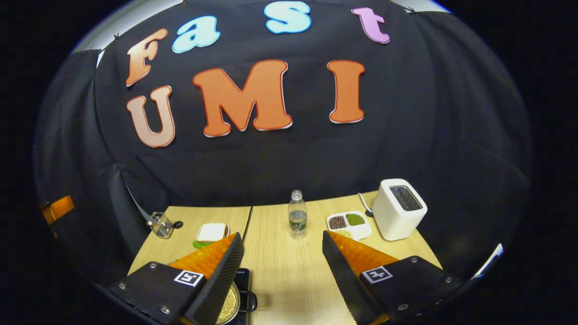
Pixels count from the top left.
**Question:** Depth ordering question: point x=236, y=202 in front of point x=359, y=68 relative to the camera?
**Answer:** no

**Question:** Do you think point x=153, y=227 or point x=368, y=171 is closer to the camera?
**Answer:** point x=153, y=227

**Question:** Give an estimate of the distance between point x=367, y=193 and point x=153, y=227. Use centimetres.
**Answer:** 83.1 cm

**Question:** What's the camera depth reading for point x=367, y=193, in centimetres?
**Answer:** 63.3 cm

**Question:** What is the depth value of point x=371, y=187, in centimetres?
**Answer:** 78.3 cm

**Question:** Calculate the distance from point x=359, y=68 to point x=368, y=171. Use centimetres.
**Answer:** 52.0 cm

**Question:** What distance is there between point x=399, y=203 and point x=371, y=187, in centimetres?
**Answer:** 42.9 cm

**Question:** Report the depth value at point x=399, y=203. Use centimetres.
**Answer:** 37.1 cm

